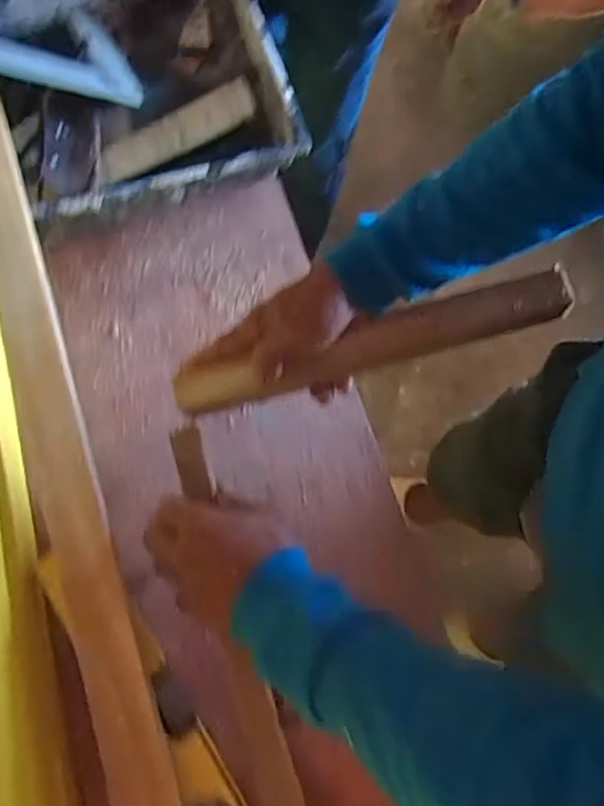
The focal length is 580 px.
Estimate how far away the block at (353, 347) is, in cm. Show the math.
Opposite edges: (174, 397), (573, 292)
Physical size ≈ 31.5 cm
Size in pixels = √((573 - 174)² + (397 - 292)²) = 413 px
Depth = focal length × physical size / size in pixels = 580 × 31.5 / 413 = 44.2 cm
